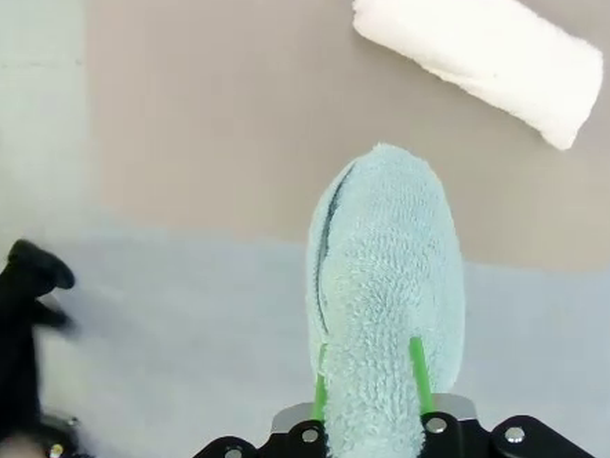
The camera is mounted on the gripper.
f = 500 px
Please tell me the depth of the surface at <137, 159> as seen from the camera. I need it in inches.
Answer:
The camera is 20.3 inches from the surface at <137, 159>.
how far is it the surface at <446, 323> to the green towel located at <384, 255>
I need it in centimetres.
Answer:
Somewhere around 3.4 centimetres.
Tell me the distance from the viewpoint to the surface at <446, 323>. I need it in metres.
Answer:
That's 0.167 metres.
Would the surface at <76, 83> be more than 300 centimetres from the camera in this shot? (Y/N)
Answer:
N
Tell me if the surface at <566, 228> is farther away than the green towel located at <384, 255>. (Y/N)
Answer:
Y
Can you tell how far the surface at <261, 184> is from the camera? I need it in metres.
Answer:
The camera is 0.511 metres from the surface at <261, 184>.
